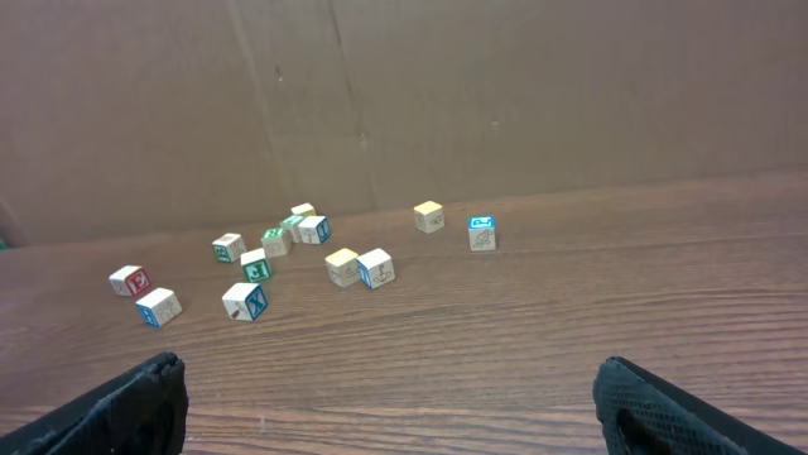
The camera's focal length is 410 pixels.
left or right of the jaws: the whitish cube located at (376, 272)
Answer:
left
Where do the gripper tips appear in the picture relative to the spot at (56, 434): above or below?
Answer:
above
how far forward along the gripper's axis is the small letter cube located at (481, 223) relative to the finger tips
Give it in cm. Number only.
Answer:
36.9
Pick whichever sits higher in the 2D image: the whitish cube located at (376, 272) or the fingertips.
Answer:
the whitish cube located at (376, 272)
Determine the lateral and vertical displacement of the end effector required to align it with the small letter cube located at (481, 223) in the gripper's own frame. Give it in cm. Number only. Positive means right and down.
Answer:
[9.3, 12.6]
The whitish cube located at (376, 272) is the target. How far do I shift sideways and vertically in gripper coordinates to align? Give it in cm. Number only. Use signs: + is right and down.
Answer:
[-2.8, 16.3]
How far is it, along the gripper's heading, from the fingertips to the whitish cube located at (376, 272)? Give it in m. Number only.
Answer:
0.318
